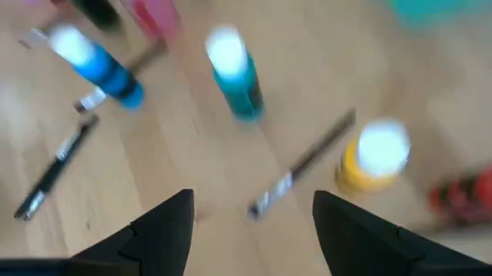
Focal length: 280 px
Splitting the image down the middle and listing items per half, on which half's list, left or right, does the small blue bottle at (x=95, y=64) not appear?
Right
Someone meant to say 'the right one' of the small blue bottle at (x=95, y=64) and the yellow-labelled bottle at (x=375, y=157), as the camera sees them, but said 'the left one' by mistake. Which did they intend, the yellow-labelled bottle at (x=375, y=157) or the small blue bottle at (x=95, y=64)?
The yellow-labelled bottle
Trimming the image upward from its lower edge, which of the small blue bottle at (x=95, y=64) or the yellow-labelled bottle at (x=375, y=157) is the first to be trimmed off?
The yellow-labelled bottle
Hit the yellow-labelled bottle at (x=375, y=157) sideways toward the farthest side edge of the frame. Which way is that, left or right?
Left
